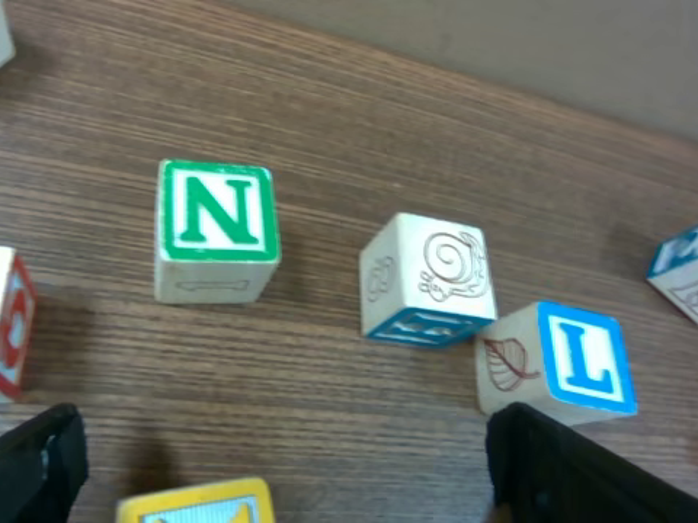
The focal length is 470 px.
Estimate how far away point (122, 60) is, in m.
0.176
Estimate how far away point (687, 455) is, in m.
0.173
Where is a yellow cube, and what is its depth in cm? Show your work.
Location: (230, 501)
Endpoints: (122, 500), (269, 500)
Size in the image = 269 - 122 = 147 px
Real size ≈ 2.9 cm
Depth = focal length × real size / size in the image = 470 × 2.9 / 147 = 9.3 cm
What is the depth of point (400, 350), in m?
0.156
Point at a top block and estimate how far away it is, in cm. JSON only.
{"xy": [217, 241], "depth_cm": 11.9}
